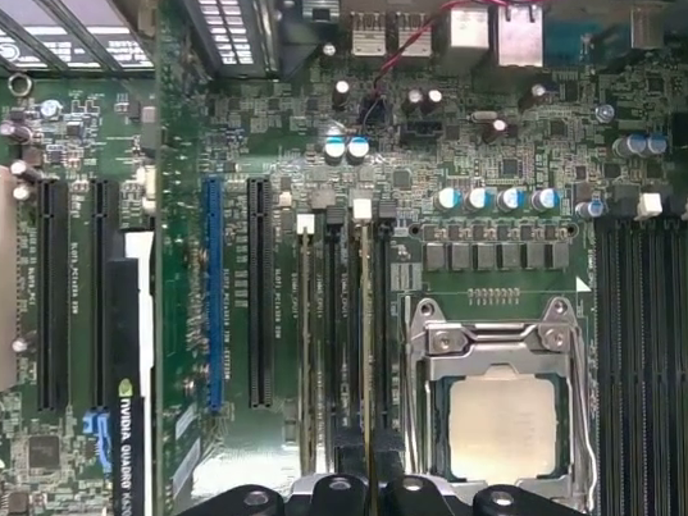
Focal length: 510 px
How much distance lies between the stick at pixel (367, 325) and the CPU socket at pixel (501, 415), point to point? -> ~6.5cm
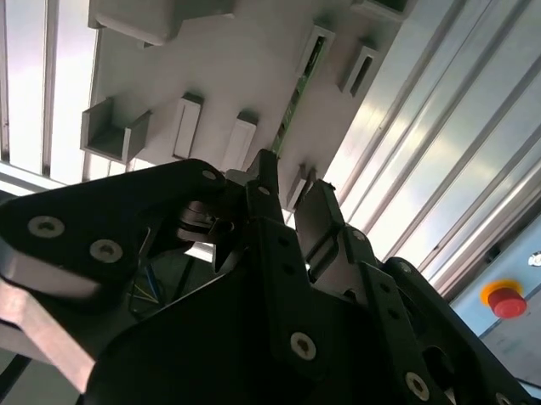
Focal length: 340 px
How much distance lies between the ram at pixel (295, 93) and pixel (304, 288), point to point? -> ~21.4cm
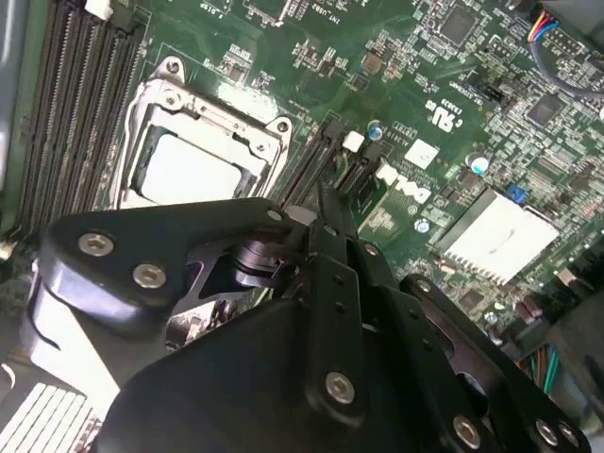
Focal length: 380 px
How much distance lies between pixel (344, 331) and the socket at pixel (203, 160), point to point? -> ~13.1cm
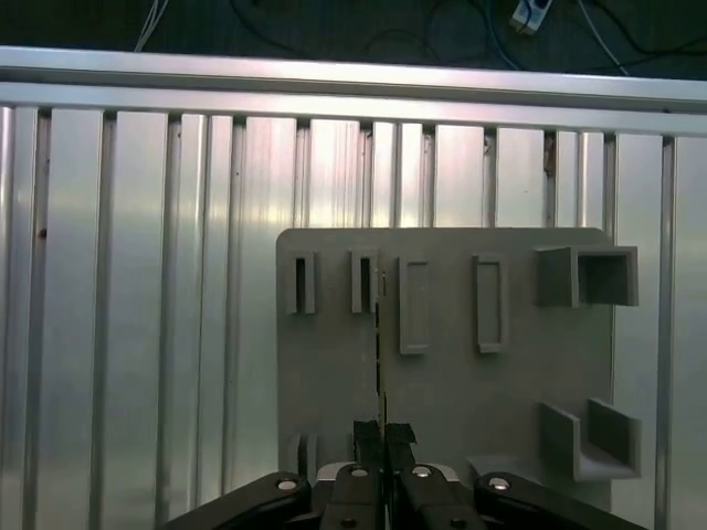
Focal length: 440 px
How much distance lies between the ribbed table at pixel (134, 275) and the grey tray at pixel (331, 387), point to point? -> ~13.9cm
